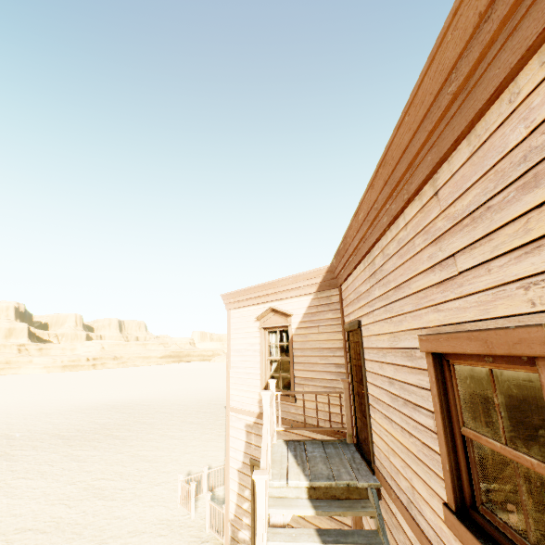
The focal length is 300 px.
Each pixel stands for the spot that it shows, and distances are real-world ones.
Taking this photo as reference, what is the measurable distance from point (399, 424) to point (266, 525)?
2.00 metres

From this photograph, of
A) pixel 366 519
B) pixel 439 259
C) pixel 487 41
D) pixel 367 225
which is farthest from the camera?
pixel 366 519

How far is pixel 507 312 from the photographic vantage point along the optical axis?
1569 mm

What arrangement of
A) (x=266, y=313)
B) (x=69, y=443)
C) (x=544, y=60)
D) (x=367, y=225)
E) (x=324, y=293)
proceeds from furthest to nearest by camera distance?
(x=69, y=443) > (x=266, y=313) > (x=324, y=293) > (x=367, y=225) > (x=544, y=60)

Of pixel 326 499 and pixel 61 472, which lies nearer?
pixel 326 499

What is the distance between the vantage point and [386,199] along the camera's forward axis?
302 cm

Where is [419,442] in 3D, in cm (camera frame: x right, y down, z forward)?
(133, 154, 272)

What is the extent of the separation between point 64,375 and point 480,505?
8550 cm

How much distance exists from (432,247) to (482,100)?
103cm

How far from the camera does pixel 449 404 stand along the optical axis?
7.45 ft

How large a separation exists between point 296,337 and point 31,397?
146ft

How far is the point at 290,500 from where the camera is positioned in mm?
3979

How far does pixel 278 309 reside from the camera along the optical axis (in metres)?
7.63

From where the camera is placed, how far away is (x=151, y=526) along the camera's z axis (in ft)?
30.2

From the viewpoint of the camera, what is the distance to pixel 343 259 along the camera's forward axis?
5.39 meters

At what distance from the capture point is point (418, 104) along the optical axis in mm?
2110

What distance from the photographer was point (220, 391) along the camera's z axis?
38.0 meters

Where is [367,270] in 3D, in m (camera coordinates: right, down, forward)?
(1.34, -0.03, 4.23)

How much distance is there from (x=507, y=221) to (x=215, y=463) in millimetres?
16299

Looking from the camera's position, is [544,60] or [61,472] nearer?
[544,60]

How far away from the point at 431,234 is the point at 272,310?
19.4 ft

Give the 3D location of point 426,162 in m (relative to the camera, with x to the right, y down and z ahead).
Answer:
(1.15, -0.82, 2.24)
